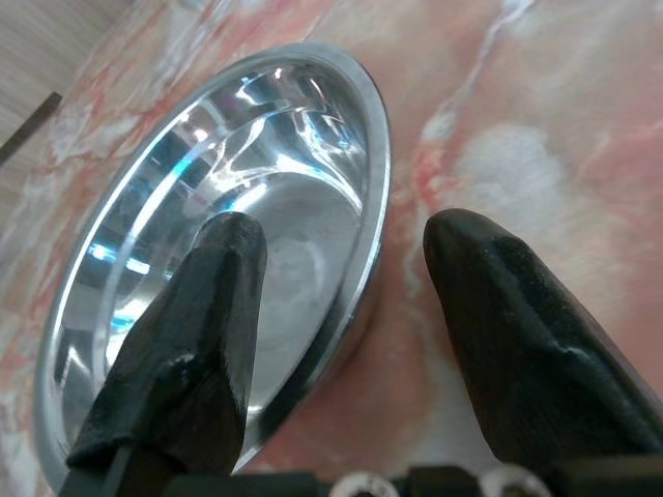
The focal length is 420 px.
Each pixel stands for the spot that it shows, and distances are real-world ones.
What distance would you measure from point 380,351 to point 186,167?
116 mm

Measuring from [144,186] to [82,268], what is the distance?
4.3cm

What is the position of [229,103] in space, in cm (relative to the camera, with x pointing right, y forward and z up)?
(-4.0, 16.6, 5.6)

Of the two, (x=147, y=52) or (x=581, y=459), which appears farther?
(x=147, y=52)

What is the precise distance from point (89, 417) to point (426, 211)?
10.8 centimetres

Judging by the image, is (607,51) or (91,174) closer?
(607,51)

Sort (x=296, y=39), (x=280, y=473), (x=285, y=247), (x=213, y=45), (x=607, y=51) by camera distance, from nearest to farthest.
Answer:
(x=280, y=473) < (x=607, y=51) < (x=285, y=247) < (x=296, y=39) < (x=213, y=45)

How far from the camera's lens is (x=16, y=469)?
0.236 m

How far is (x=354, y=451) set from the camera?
11.2 centimetres

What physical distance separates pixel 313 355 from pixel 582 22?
139 mm

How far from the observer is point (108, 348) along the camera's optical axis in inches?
6.62

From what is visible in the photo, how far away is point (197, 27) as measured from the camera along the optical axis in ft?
1.349

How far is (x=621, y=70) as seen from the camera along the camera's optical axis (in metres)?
0.118

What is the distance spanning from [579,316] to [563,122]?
8.2cm

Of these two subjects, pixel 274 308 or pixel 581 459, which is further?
pixel 274 308

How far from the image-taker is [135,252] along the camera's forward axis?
7.27 inches

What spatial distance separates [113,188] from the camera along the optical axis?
0.178 metres

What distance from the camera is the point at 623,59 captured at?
0.119 metres

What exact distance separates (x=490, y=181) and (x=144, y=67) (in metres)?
0.483

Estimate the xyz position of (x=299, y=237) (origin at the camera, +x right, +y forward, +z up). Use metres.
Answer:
(-0.011, 0.157, 0.002)

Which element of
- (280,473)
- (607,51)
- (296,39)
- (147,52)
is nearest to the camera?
(280,473)

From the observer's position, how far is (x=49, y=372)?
150mm

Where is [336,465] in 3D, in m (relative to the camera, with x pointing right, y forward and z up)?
(0.002, 0.114, -0.061)
